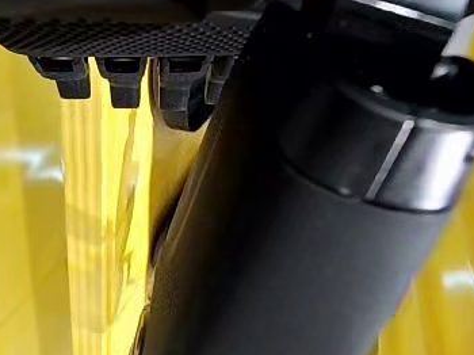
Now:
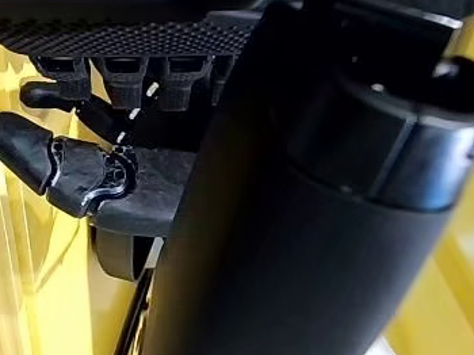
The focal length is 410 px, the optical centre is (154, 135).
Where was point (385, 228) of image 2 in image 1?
on the gripper
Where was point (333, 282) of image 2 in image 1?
on the gripper
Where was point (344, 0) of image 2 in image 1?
on the gripper
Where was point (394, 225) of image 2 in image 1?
on the gripper
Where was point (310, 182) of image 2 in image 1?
on the gripper
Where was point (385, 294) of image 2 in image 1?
on the gripper
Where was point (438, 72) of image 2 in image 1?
on the gripper
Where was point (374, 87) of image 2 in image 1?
on the gripper
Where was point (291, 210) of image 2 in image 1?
on the gripper
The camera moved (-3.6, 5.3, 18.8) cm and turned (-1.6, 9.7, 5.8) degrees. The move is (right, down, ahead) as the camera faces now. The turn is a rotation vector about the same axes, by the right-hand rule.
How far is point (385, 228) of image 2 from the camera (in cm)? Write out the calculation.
In image 1: it moves with the camera, so can't triangulate
Depth by eye ~ 6.2 cm
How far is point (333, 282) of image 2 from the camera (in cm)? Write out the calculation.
In image 1: it moves with the camera, so can't triangulate
Depth by eye ~ 6.8 cm
